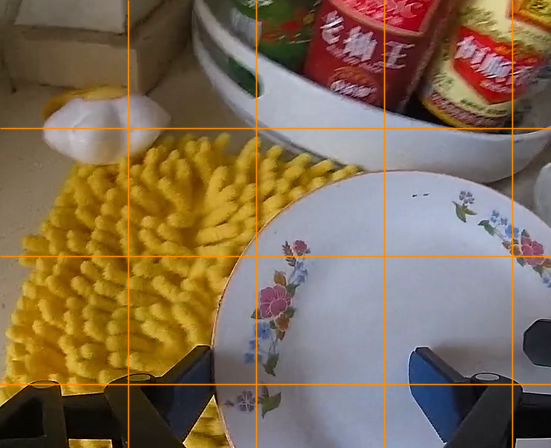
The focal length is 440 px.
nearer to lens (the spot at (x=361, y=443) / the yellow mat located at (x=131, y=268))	The spot at (x=361, y=443).
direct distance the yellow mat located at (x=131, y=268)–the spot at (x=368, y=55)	6.1 in.
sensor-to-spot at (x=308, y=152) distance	10.3 in.
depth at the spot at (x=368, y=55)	7.9 in.
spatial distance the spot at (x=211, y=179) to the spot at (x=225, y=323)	4.1 in.
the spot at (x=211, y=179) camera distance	9.1 in.
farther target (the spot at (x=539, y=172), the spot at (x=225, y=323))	The spot at (x=539, y=172).
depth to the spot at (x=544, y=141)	9.9 in.
